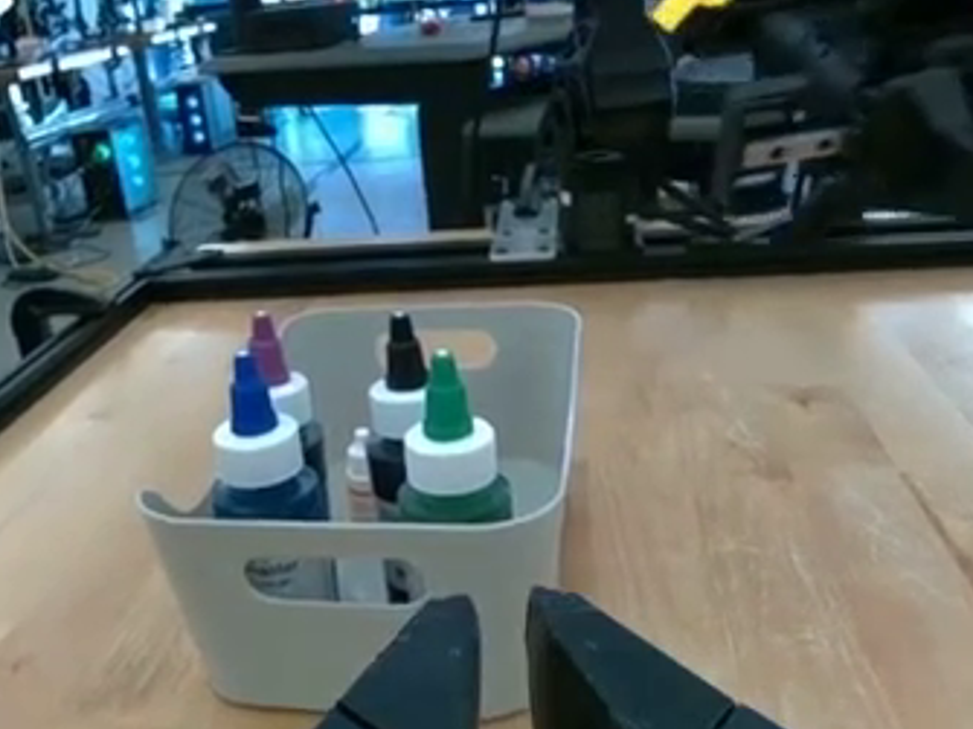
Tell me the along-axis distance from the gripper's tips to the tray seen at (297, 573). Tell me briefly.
The approach-axis offset between the TCP and the tray seen at (297, 573) is 0.170 m.

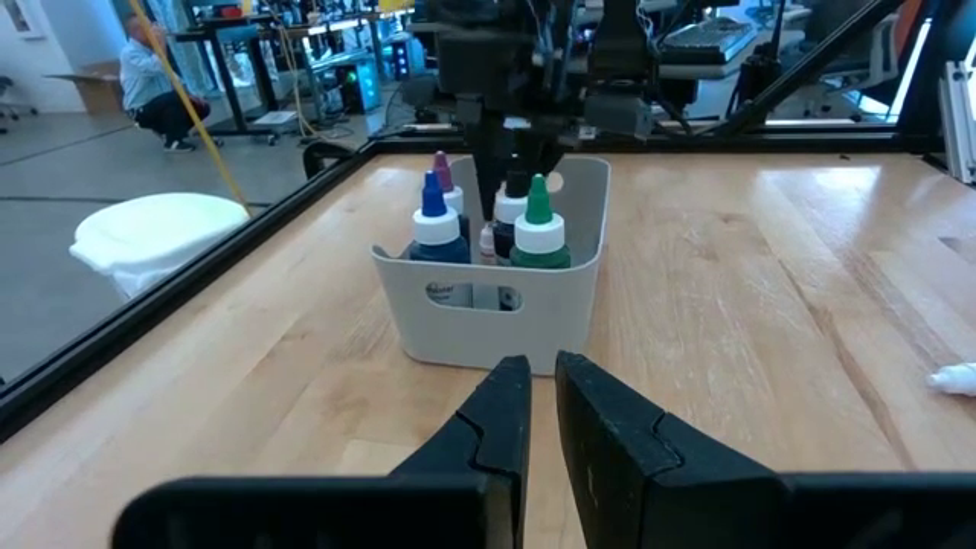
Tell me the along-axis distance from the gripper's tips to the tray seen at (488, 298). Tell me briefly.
The approach-axis offset between the TCP and the tray seen at (488, 298) is 0.177 m.

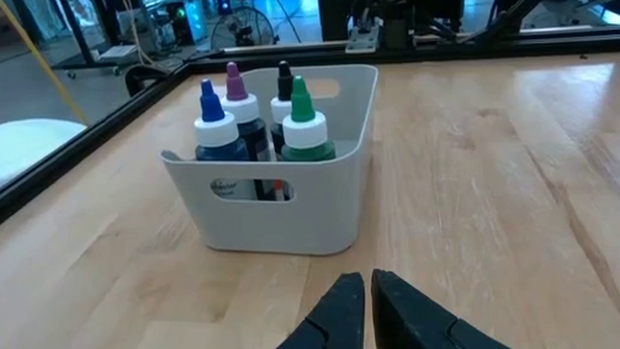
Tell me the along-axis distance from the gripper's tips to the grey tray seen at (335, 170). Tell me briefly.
The approach-axis offset between the TCP and the grey tray seen at (335, 170) is 0.138 m.

